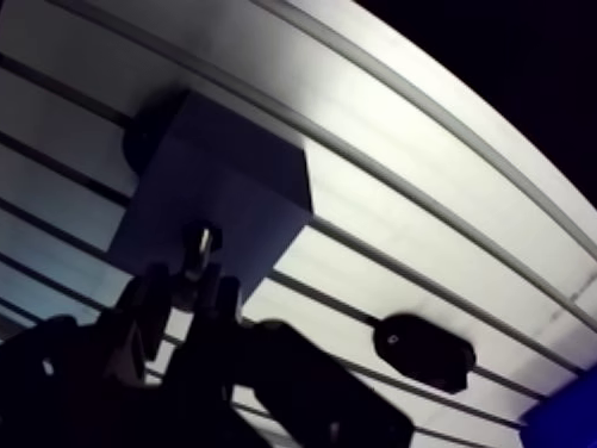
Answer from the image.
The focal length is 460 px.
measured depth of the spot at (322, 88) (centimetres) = 24.3
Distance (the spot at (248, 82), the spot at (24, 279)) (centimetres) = 23.0
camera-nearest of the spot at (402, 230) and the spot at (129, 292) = spot at (129, 292)
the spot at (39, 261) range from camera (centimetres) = 29.8
